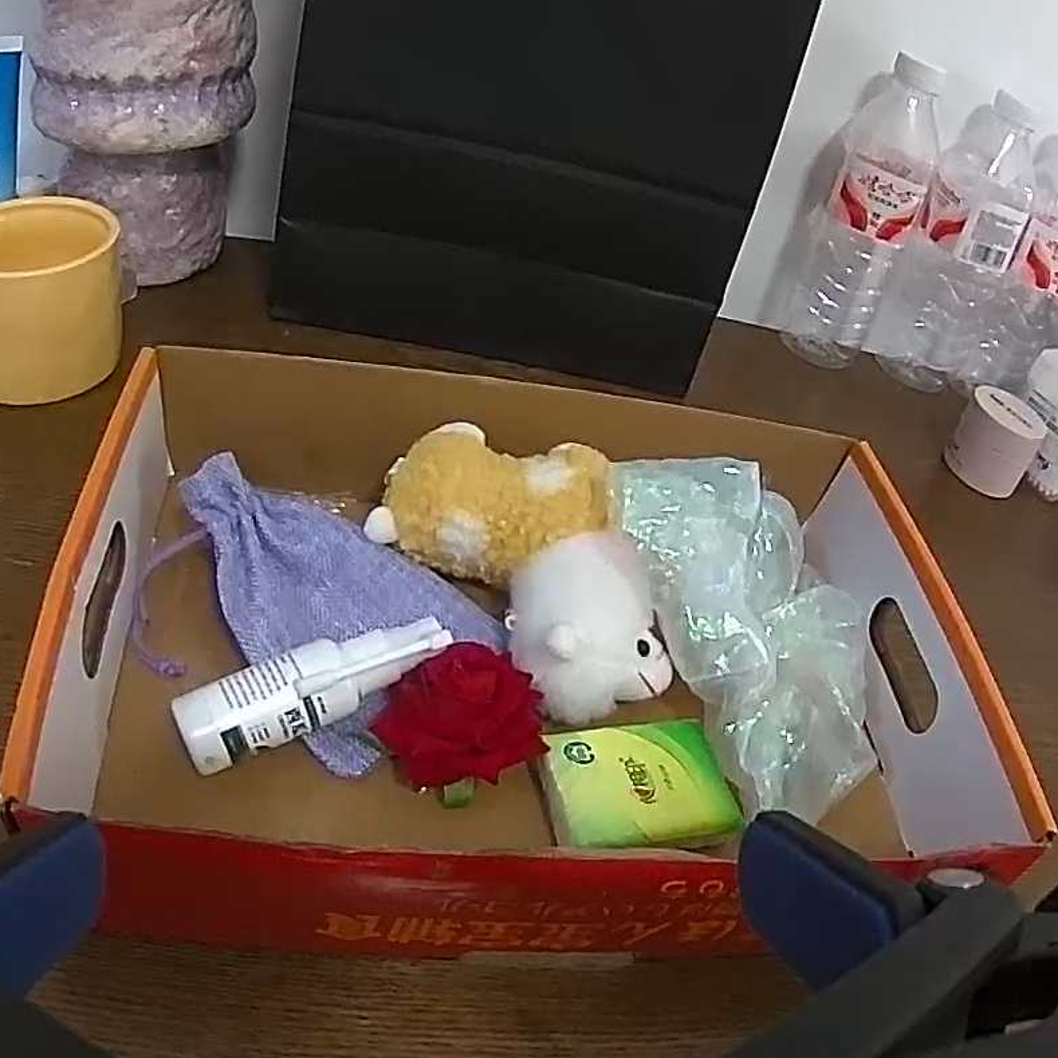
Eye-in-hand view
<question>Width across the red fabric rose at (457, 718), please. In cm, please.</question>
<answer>5.4 cm</answer>
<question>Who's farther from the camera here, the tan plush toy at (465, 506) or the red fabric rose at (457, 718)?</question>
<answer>the tan plush toy</answer>
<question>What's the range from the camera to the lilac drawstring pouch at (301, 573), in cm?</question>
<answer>39.3 cm</answer>
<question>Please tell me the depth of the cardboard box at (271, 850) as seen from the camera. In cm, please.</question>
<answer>24.9 cm</answer>
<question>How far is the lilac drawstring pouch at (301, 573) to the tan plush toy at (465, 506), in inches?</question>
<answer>2.8 in</answer>
